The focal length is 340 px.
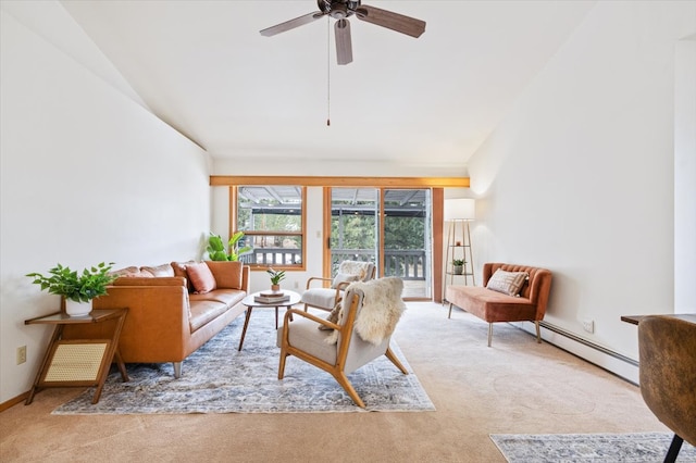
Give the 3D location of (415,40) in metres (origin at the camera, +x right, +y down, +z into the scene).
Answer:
(0.68, -1.92, 3.37)

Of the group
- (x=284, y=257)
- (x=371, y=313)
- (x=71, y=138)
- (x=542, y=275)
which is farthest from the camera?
(x=284, y=257)

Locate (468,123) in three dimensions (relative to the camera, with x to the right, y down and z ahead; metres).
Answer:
(1.71, -1.54, 4.78)

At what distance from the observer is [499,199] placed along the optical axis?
4.82 meters

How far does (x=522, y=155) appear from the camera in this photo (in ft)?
13.8

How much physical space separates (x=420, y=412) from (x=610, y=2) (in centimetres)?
357

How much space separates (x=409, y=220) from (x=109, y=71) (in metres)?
4.68

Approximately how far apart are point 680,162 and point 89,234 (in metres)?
4.65

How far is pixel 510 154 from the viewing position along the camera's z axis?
447cm

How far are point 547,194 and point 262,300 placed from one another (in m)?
3.31

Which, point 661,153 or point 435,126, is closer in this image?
point 661,153

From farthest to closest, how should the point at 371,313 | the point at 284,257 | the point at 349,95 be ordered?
the point at 284,257 → the point at 349,95 → the point at 371,313

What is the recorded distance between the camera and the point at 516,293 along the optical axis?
3777mm

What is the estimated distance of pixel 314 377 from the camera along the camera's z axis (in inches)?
104

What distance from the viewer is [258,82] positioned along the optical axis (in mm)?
3926

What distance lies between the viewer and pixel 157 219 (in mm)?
4070

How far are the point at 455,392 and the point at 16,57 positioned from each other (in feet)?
12.7

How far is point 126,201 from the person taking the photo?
137 inches

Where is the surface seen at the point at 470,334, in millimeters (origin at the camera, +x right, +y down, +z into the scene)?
(1446, 1215, 3961)

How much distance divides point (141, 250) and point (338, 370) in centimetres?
277

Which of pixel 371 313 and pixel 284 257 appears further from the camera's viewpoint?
pixel 284 257

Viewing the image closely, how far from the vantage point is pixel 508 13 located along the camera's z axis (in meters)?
3.03

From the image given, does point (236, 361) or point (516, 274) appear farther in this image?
point (516, 274)
